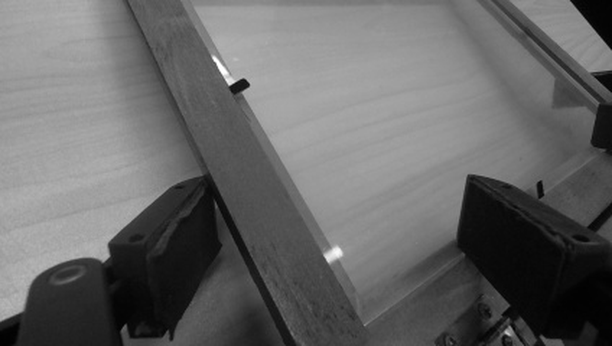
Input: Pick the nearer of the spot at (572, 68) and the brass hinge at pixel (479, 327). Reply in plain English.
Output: Out of the spot at (572, 68) and the brass hinge at pixel (479, 327), closest to the camera is the brass hinge at pixel (479, 327).
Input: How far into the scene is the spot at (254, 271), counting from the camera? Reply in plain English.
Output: Relative to the camera, the spot at (254, 271) sits at a depth of 3.0 in.
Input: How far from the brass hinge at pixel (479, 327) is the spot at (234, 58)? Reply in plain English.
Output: The estimated distance from the brass hinge at pixel (479, 327) to the spot at (234, 58) is 5.6 in.
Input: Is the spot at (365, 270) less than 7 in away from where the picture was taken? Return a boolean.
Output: true
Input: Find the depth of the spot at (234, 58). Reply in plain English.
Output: The distance between the lens and the spot at (234, 58) is 5.9 in.
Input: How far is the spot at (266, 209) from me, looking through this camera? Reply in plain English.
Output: The distance from the camera to the spot at (266, 209) is 3.2 in.
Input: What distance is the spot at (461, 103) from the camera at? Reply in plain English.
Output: In this image, the depth of the spot at (461, 103) is roughly 8.3 in.
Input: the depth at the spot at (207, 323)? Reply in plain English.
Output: The estimated depth of the spot at (207, 323) from the camera is 4.0 in.
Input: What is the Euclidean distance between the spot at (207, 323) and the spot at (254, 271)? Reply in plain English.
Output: distance from the spot at (207, 323) to the spot at (254, 271) is roughly 1.7 in
